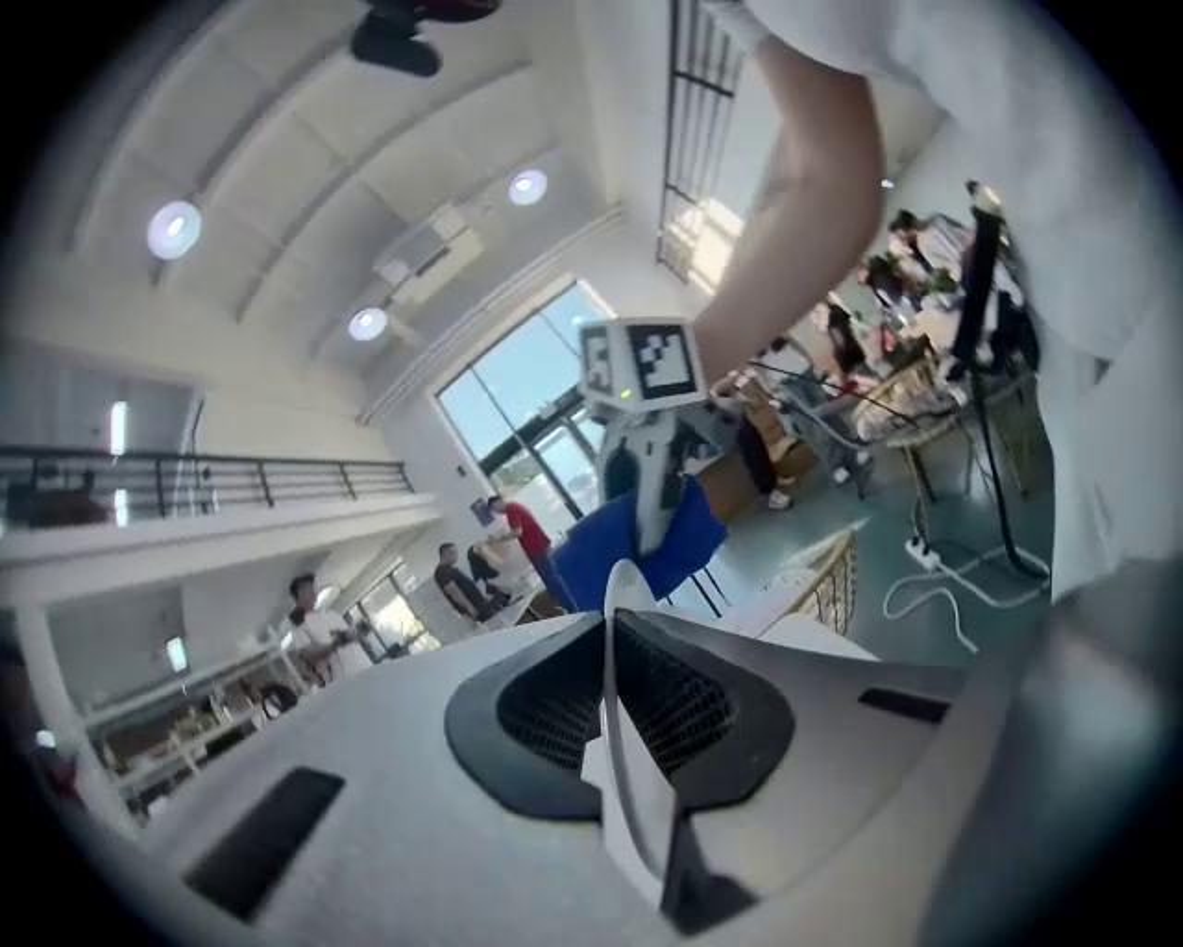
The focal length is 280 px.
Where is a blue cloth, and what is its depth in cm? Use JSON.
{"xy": [601, 537], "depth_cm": 23.4}
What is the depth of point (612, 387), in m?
0.193
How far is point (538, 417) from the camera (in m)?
4.796
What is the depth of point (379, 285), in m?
3.394
